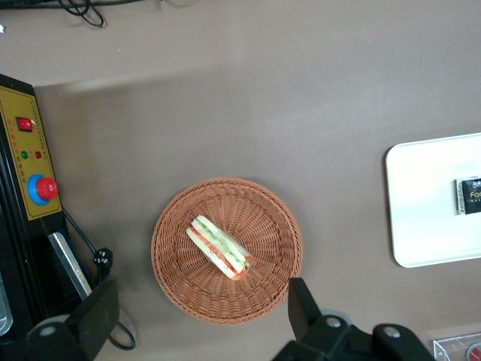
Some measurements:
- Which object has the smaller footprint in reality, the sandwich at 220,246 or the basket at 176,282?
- the sandwich
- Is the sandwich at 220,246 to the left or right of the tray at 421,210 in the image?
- left
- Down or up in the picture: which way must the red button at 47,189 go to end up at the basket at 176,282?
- down
